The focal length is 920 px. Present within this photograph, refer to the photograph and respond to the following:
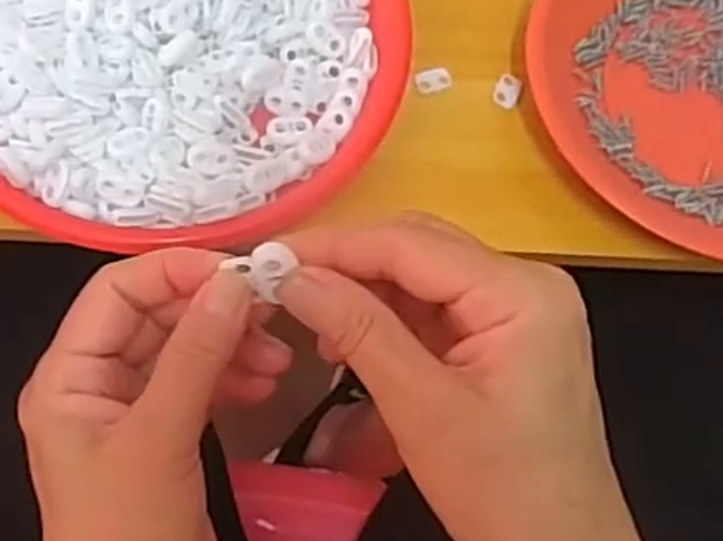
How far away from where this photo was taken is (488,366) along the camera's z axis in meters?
0.27

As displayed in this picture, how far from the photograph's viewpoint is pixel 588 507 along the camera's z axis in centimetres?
26.3

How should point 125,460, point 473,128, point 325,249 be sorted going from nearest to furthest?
1. point 125,460
2. point 325,249
3. point 473,128

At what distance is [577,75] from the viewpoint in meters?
0.48

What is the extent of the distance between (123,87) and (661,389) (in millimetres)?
306

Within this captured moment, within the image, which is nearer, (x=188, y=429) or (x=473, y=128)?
(x=188, y=429)

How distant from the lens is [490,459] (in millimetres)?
260

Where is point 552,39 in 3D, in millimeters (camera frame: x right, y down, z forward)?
(91, -114, 468)

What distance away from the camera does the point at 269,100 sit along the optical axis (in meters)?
0.44

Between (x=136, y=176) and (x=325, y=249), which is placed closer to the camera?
(x=325, y=249)

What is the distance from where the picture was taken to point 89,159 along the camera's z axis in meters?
0.40

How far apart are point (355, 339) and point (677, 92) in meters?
0.29

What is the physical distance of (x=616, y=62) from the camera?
0.49 m

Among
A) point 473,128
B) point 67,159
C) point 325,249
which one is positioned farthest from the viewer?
point 473,128

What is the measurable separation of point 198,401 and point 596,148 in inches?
10.68

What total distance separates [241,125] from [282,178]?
0.04 m

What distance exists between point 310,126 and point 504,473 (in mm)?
231

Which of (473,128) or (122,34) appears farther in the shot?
(473,128)

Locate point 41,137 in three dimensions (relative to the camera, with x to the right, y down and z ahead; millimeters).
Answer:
(-145, -60, 397)

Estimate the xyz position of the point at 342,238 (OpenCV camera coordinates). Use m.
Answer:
(-0.007, -0.010, 0.286)

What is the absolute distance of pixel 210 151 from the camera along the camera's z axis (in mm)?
413

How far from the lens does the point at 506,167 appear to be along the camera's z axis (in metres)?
0.48

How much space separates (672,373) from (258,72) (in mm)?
256
